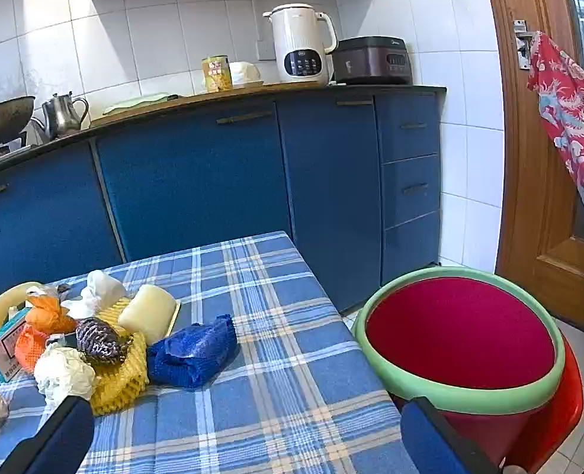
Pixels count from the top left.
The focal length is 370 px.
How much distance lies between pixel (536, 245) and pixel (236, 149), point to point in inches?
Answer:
I get 42.9 inches.
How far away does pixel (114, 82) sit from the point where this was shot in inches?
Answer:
Maybe 43.0 inches.
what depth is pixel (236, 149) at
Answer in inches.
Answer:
That's 34.7 inches.
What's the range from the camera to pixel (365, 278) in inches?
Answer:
About 50.8 inches.
